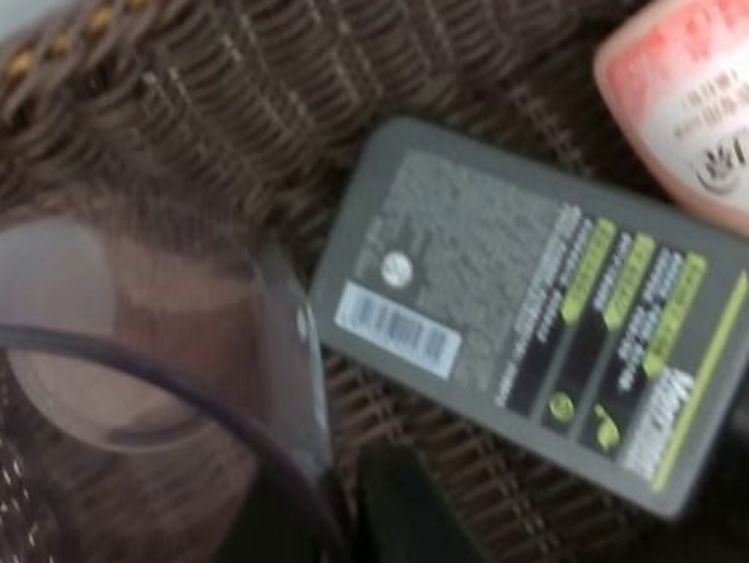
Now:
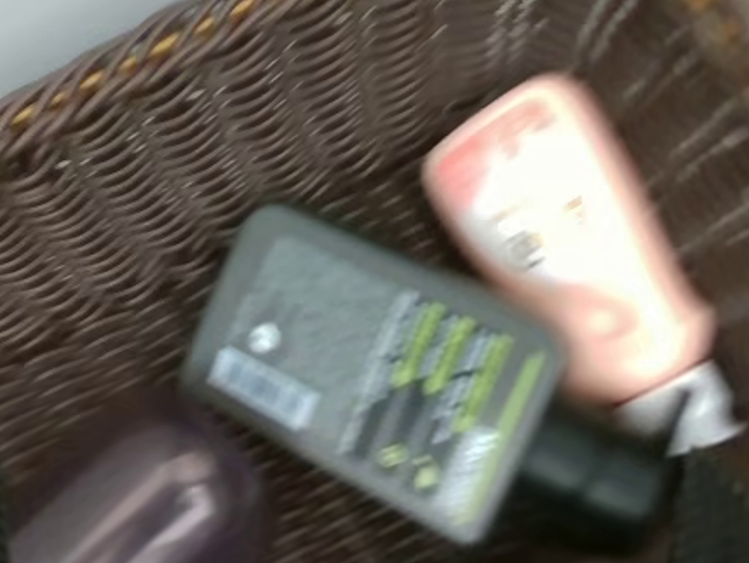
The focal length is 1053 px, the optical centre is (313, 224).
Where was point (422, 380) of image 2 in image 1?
[594, 314]
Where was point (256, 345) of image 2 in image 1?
[389, 279]
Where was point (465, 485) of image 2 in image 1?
[659, 442]
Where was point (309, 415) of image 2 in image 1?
[456, 360]
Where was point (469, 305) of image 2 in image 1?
[646, 224]
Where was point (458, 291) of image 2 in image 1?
[630, 209]
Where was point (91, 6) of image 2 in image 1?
out of view
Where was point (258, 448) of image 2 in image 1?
[390, 397]
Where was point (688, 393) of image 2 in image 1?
out of view
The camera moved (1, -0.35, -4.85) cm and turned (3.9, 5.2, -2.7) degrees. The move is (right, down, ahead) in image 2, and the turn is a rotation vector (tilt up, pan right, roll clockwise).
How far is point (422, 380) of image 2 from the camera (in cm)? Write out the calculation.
Match in image 1: (594, 314)
Lens distortion: small
Corrected for the turn = (594, 314) rotated by (-3.9, -5.2, 2.7) degrees = (490, 395)
Parallax in x = 490 − 422 = 68 px
Pixels from centre = 490 − 313 = 177 px
Depth = (focal length × move right − pixels from centre × move ahead) ÷ parallax = (1053 × 1 − 177 × (-4.85)) ÷ 68 = (1053 − (-858.45)) ÷ 68 = 1911.45 ÷ 68 = 28.1 cm
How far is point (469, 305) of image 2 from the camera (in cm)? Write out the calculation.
Match in image 1: (646, 224)
Lens distortion: small
Corrected for the turn = (646, 224) rotated by (-3.9, -5.2, 2.7) degrees = (542, 308)
Parallax in x = 542 − 469 = 73 px
Pixels from centre = 542 − 313 = 229 px
Depth = (focal length × move right − pixels from centre × move ahead) ÷ parallax = (1053 × 1 − 229 × (-4.85)) ÷ 73 = (1053 − (-1110.65)) ÷ 73 = 2163.65 ÷ 73 = 29.6 cm
